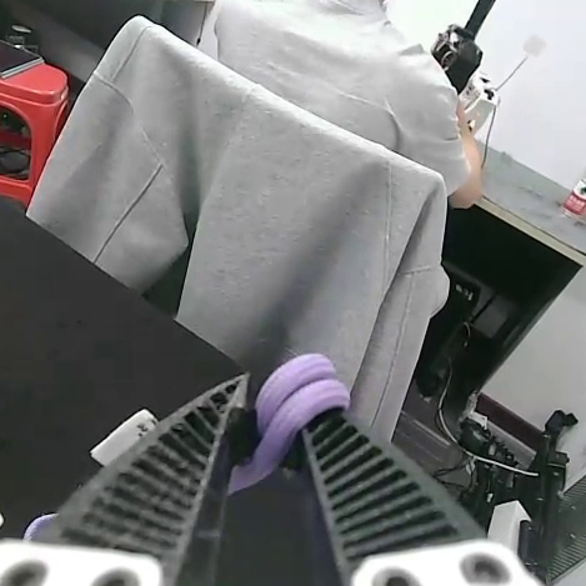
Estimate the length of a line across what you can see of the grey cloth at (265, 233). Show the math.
Actual size ≈ 58.0 cm
Edge pixels: (65, 127), (427, 319)
Size in the image = √((427 − 65)² + (319 − 127)²) = 410 px
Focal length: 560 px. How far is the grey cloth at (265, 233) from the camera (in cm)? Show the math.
Distance from the camera = focal length × actual size ÷ size in the image = 560 × 58.0 ÷ 410 = 79.2 cm
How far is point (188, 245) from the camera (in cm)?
86.5
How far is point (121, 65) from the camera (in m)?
0.75
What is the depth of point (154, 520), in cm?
8.9
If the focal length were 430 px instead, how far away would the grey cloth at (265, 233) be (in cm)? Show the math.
Distance from the camera = focal length × actual size ÷ size in the image = 430 × 58.0 ÷ 410 = 60.8 cm
